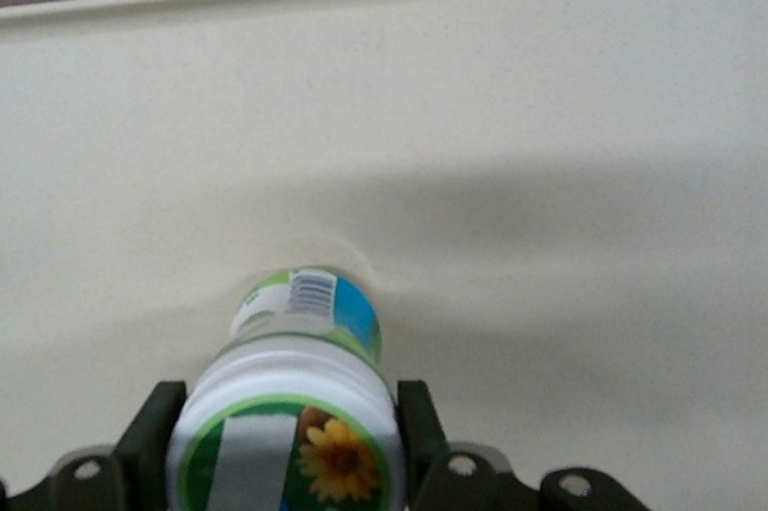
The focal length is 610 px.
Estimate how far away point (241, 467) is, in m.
0.130
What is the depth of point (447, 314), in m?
0.218
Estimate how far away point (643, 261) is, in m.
0.213
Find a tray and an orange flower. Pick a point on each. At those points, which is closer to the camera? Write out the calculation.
Tray: pixel (562, 152), depth ≈ 20.9 cm
Orange flower: pixel (341, 462), depth ≈ 13.0 cm
Comparison: 13.0 < 20.9
Closer to the camera: orange flower
